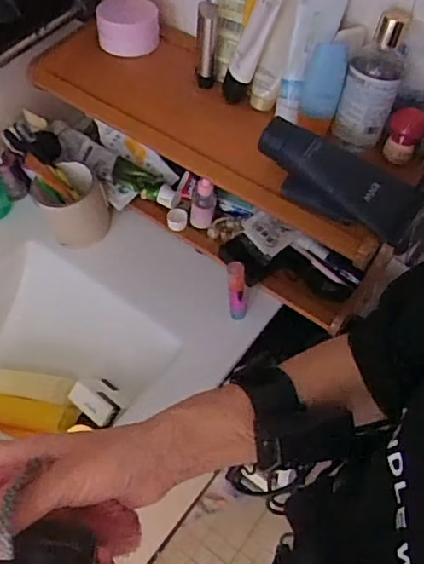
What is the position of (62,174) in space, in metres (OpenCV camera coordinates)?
(-0.199, -0.144, 0.739)

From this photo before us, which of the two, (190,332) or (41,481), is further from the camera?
(190,332)

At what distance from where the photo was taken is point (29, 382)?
0.72 metres

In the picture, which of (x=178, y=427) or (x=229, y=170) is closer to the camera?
(x=178, y=427)

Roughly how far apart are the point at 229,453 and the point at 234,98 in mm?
427

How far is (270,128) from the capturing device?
1.825 ft

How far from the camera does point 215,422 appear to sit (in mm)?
374

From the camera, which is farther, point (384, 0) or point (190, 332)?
point (190, 332)

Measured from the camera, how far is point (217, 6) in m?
0.64

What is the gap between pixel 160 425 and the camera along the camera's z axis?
36.1 centimetres

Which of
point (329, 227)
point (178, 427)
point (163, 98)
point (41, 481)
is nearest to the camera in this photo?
point (41, 481)

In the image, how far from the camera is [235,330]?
688 millimetres

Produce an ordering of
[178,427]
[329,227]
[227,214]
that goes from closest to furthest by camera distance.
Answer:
[178,427] → [329,227] → [227,214]

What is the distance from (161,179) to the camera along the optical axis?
761 millimetres

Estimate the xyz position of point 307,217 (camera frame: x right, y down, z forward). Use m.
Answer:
(0.098, -0.066, 0.569)

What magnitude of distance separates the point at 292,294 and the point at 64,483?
0.42 m

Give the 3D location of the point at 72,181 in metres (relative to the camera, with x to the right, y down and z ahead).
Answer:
(-0.189, -0.135, 0.746)

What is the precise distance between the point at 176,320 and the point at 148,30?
1.206 ft

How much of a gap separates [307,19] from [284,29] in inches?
1.01

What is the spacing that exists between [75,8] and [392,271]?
538 mm

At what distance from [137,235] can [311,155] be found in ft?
1.02

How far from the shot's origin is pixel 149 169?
2.580 feet

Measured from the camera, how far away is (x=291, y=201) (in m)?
0.58
